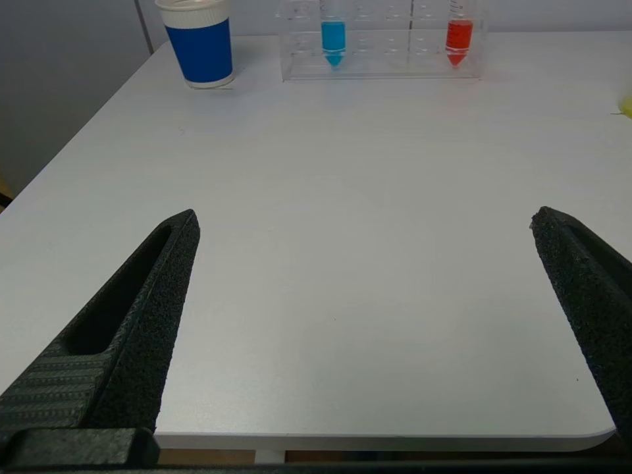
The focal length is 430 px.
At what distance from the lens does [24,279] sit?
0.31 metres

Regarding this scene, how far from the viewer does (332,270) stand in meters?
0.29

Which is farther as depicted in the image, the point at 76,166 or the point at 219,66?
the point at 219,66

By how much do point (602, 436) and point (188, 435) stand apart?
0.21 m

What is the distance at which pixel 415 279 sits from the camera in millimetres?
284

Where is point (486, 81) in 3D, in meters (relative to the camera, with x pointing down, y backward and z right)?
(-0.188, -0.501, 0.207)

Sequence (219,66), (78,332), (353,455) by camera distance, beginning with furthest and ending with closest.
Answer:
1. (219,66)
2. (353,455)
3. (78,332)

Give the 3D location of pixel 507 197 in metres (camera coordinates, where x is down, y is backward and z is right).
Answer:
(-0.032, -0.341, 0.158)

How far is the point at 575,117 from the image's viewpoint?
43.1cm

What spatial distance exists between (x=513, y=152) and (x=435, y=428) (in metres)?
0.28

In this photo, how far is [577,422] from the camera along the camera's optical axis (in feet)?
0.68

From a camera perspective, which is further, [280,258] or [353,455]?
[280,258]

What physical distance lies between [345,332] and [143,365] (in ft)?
0.60

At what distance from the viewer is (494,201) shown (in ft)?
1.11

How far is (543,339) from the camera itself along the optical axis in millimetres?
243

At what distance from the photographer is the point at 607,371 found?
8.3 centimetres

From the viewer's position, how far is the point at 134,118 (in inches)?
18.83

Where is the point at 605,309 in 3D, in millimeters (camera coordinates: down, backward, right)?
(15, -84, 59)

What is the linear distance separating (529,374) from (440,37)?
42.6cm

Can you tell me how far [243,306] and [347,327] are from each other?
2.70 inches

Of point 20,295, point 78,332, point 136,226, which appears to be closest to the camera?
point 78,332

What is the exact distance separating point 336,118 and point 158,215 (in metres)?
0.21

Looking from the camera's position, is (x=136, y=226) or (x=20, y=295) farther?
(x=136, y=226)
